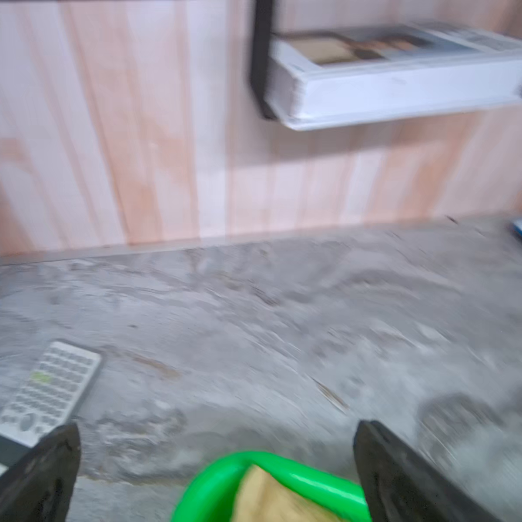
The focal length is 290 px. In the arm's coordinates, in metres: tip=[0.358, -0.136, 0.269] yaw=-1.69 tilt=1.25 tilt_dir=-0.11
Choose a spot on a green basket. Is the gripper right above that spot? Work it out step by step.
Green basket: pixel (208, 497)
Spot straight below the gripper: (223, 511)
Gap right in the image ≈ -0.011 m
Gap up in the image ≈ 0.008 m
Image right, in the arm's axes = (cos(yaw), sin(yaw)) = (cos(-1.69), sin(-1.69)) = (-0.119, -0.993)
Image up, in the arm's axes = (-sin(yaw), cos(yaw)) = (0.993, -0.119)
Move = gap right × image right + gap up × image up = -0.011 × (-0.119, -0.993) + 0.008 × (0.993, -0.119) = (0.009, 0.010) m
Target = tip + move = (0.358, -0.136) + (0.009, 0.010) = (0.367, -0.126) m
Length of the move = √(0.009² + 0.010²) = 0.013 m
Lined up (within 0.02 m)? 0.013 < 0.02, so yes
